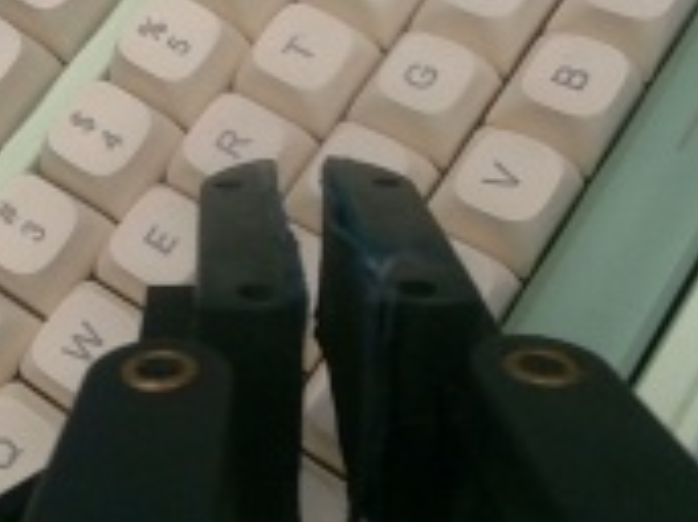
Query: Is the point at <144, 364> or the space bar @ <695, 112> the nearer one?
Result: the point at <144, 364>
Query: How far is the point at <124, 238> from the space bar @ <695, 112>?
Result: 8.4cm
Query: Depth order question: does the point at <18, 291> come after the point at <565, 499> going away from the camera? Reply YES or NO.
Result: YES
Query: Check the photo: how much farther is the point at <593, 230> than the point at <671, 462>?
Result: 5.8cm
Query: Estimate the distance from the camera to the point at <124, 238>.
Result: 12.9cm
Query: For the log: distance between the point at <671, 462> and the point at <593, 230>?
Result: 6.2cm
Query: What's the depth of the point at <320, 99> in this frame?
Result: 13.8cm
